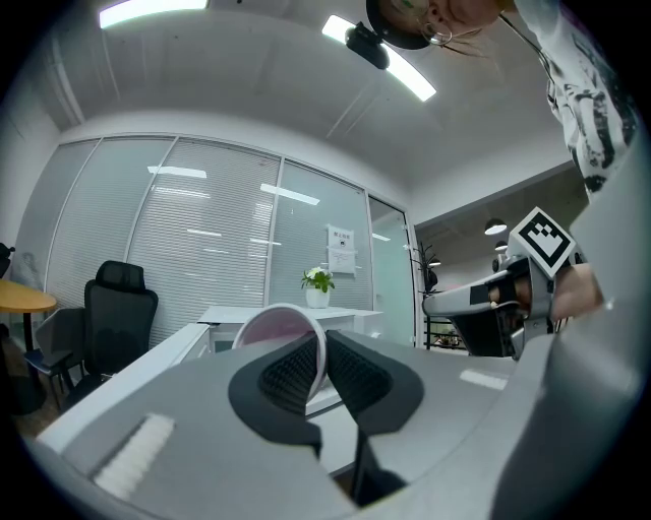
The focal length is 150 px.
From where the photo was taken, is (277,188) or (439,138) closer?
(277,188)

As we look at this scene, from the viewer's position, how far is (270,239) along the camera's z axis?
3.863 ft

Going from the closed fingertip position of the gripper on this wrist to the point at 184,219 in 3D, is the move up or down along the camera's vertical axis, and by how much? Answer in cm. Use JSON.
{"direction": "up", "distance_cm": 33.0}

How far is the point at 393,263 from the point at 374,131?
2042 mm

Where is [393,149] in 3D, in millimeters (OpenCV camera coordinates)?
(1233, -1890, 2210)

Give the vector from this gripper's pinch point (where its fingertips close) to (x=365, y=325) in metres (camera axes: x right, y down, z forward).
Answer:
(0.103, 0.122, 0.258)

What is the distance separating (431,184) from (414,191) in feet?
1.140

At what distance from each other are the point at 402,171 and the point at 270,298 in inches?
126.48

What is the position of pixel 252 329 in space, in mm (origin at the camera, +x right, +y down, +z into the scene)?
(-61, 63, 120)

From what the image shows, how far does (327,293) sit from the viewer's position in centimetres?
52.0

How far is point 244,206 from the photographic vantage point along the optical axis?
1.127 metres

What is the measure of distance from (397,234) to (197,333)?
8.155 feet

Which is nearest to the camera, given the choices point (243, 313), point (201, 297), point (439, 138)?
point (243, 313)

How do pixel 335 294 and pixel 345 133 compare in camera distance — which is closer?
pixel 335 294

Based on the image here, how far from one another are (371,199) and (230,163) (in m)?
1.768

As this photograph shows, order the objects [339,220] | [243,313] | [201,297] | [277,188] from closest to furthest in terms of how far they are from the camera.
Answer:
[243,313] < [201,297] < [277,188] < [339,220]

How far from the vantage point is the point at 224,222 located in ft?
3.361

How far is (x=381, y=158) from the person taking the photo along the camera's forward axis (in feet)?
7.573

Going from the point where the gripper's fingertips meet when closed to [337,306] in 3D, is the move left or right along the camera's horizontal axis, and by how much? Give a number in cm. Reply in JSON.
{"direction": "right", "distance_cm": 12.8}

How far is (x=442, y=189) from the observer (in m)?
1.938

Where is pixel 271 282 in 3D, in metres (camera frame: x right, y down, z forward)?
(-0.389, 0.191, 1.120)

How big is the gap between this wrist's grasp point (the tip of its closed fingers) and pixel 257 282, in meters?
1.082

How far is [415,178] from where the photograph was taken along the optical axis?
2.411 m

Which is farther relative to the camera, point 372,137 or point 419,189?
point 419,189

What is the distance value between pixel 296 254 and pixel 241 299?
0.555m

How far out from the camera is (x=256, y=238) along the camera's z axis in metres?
1.131

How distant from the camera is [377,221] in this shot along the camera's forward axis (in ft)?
6.562
